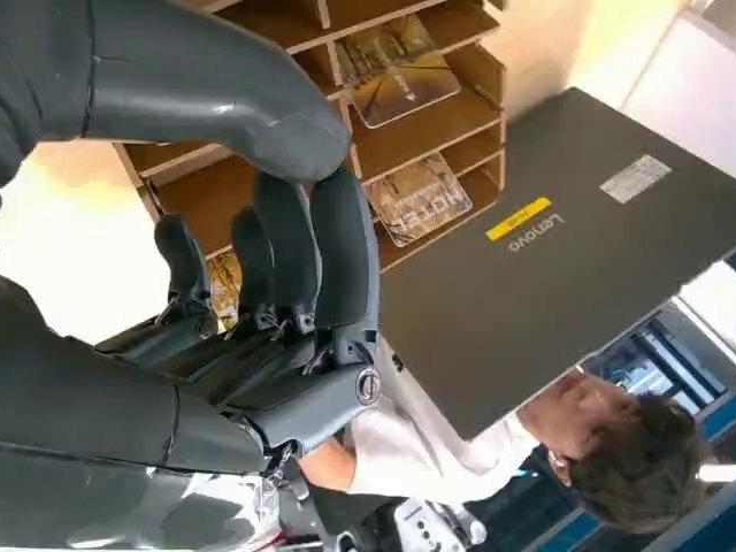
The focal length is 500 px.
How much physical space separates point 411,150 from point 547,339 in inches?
8.90

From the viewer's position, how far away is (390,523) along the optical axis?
199.9cm

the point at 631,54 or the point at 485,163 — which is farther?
the point at 631,54

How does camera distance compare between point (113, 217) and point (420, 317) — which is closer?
point (113, 217)

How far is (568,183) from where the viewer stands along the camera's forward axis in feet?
1.667

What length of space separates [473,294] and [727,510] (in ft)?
14.470

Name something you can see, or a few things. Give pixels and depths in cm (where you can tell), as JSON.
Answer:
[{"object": "card", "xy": [222, 289]}, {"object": "box", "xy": [426, 128], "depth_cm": 28.8}]

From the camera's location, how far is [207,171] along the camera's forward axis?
28.0cm

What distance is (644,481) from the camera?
69.1cm

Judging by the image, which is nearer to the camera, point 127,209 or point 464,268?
point 127,209

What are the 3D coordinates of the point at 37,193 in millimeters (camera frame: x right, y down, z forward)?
(-192, -48, 276)

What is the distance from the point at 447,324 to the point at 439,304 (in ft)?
0.073

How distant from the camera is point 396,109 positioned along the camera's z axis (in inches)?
9.31

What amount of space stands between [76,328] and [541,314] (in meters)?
0.388

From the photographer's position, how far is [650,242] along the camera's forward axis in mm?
458

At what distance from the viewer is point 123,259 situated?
0.364m

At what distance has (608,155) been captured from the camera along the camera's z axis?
0.520 m

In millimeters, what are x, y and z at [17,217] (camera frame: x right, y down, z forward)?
(-209, -35, 282)
